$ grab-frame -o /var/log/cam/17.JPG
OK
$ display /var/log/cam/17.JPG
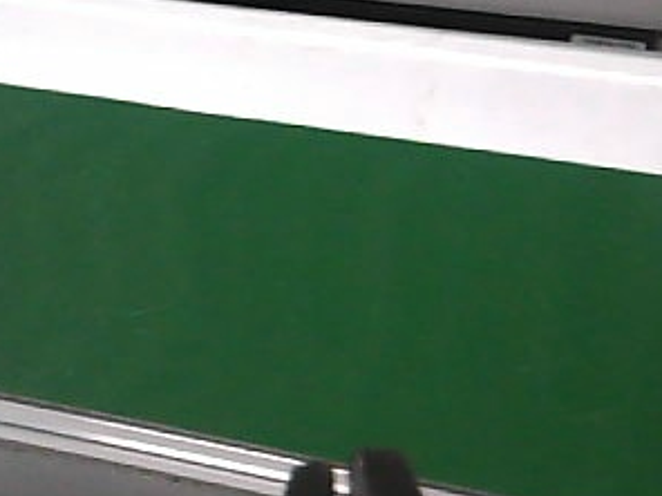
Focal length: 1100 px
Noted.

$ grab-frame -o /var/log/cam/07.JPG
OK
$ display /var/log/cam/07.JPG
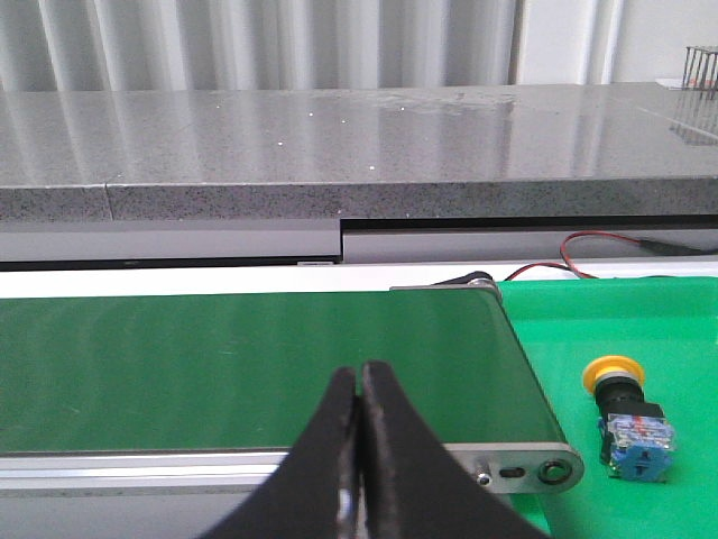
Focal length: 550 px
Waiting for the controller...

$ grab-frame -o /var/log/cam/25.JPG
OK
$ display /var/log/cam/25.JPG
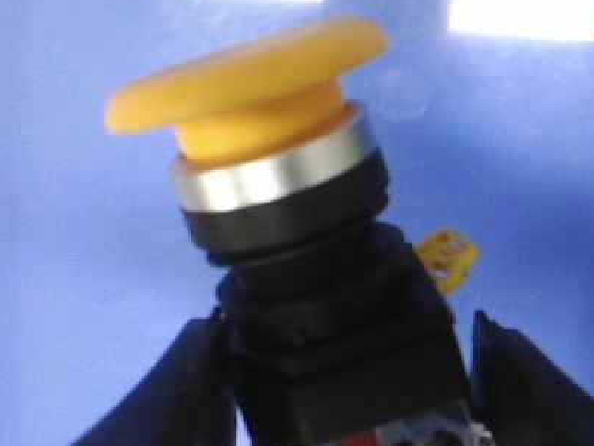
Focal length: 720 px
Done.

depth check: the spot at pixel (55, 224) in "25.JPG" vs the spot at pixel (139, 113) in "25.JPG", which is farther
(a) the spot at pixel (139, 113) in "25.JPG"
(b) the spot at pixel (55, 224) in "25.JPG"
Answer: b
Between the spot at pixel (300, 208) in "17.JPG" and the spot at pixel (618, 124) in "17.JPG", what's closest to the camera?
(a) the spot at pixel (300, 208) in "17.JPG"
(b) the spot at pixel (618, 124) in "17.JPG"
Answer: a
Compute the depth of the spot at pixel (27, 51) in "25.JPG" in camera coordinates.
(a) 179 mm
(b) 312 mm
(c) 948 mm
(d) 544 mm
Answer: a
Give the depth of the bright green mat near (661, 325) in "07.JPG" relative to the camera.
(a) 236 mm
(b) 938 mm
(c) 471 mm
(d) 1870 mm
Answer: c
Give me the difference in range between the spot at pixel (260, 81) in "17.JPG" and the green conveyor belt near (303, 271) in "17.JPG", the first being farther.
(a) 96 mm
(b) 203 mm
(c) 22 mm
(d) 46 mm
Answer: b
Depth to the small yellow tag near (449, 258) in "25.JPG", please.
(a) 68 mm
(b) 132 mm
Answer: b
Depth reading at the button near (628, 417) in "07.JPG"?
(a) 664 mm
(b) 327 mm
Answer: b
